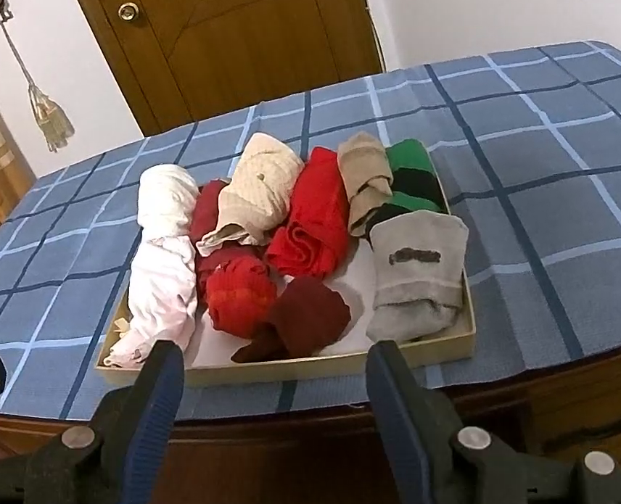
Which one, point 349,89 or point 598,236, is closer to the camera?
point 598,236

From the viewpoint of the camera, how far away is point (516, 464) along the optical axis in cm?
7.0

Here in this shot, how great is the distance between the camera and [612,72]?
52.0cm

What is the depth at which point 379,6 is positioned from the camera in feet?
4.595

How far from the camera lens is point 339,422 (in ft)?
0.968

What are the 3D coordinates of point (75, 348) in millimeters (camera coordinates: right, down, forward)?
(-239, 102, 404)

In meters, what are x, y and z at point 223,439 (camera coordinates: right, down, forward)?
(-0.065, 0.146, 0.320)

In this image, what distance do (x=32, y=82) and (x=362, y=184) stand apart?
1.305m

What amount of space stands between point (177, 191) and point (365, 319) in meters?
0.237

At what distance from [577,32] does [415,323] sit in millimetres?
777

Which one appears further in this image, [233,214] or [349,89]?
[349,89]

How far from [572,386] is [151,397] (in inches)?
11.61

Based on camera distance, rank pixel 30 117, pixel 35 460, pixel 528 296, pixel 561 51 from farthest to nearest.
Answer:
pixel 30 117 > pixel 561 51 > pixel 528 296 > pixel 35 460

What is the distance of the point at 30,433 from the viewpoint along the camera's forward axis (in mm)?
357

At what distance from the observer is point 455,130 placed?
1.674ft

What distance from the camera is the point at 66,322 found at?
1.441 ft

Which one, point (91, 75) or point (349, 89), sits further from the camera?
point (91, 75)

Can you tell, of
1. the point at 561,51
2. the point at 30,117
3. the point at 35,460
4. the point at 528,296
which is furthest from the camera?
the point at 30,117

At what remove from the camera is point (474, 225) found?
0.386 m

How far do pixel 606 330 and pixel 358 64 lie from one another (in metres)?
1.434

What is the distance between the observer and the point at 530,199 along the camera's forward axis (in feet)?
1.280

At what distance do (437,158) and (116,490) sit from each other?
468 millimetres

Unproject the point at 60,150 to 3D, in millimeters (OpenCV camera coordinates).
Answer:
(-848, -344, 1324)
